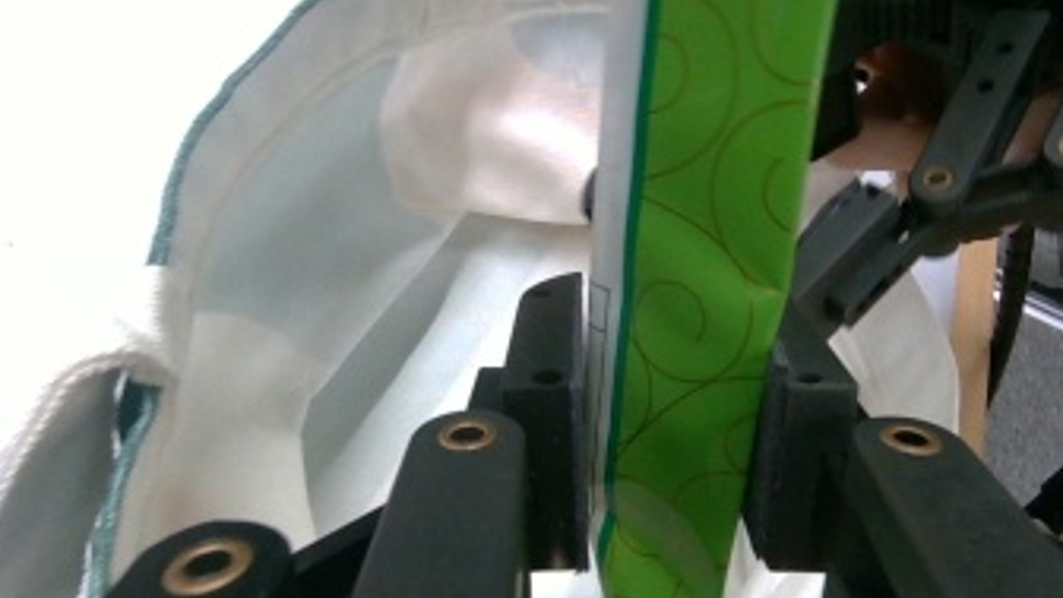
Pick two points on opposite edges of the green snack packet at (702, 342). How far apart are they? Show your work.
Real span ~ 2.3 cm
Edge pixels: (593, 324), (768, 353)
Apparent span = sqrt((768 - 593)**2 + (353 - 324)**2) = 177 px
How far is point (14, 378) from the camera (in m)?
0.234
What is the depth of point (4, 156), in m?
0.281
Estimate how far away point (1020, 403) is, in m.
1.052
